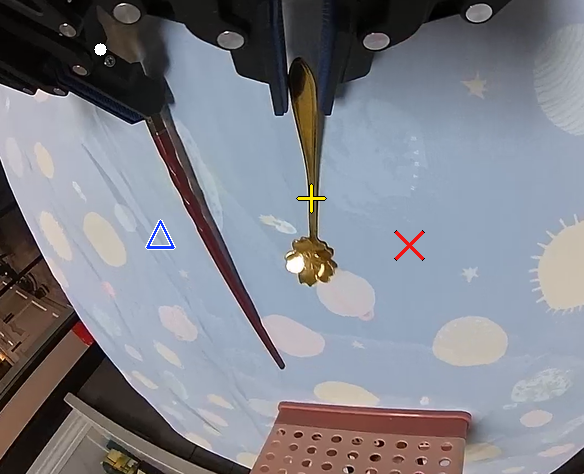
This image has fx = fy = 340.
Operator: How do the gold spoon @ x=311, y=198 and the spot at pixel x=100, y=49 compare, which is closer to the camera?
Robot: The spot at pixel x=100, y=49, by the look of it.
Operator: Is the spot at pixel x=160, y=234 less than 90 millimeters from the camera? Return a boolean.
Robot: false
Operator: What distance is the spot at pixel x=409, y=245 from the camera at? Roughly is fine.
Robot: The depth is 159 millimeters.
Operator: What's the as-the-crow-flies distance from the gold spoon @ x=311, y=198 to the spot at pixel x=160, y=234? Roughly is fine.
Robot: It comes to 117 millimeters.
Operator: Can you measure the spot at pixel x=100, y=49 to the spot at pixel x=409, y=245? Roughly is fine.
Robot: The distance is about 165 millimeters.
